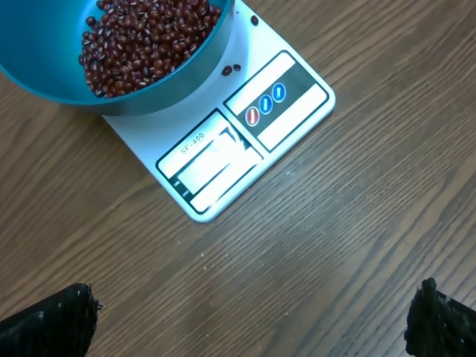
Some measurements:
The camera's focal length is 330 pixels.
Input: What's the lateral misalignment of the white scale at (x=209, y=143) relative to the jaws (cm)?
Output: Left 3.8 cm.
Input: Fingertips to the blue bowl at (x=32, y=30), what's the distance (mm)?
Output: 257 mm.
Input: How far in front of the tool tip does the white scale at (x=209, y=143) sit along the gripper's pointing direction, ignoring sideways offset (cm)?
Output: 18.1 cm.
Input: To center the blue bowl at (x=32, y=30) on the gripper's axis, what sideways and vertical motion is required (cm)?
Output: Left 16.1 cm / up 6.8 cm.
